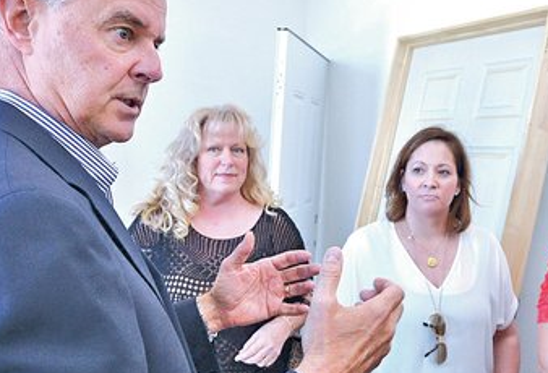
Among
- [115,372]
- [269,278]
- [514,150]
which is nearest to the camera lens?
[115,372]

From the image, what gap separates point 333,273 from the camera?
903 millimetres

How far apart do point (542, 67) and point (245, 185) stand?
110 centimetres

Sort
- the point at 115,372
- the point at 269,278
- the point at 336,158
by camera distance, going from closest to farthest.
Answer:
the point at 115,372, the point at 269,278, the point at 336,158

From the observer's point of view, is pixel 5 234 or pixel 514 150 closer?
pixel 5 234

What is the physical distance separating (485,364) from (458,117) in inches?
39.4

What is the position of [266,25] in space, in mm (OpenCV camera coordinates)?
(-16, -914, 4024)

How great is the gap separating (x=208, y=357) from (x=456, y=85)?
1.65m

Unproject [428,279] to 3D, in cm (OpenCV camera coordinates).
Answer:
(45, 27, 190)

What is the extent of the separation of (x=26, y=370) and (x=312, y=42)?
3.54m

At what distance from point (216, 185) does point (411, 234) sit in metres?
0.72

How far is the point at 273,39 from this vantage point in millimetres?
4029

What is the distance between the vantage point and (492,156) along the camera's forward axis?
7.52 ft

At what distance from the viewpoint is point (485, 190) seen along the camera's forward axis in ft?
7.54

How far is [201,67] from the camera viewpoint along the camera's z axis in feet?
12.7

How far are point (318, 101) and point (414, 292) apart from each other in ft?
6.32

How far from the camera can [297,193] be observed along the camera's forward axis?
3.28m

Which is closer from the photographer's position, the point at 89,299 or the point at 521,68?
the point at 89,299

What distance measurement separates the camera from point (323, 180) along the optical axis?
12.5ft

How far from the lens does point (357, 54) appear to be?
11.6 ft

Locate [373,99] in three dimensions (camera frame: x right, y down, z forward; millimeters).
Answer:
(510, -433, 3386)

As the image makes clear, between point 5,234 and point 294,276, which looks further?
point 294,276

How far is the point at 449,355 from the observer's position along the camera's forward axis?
183 cm
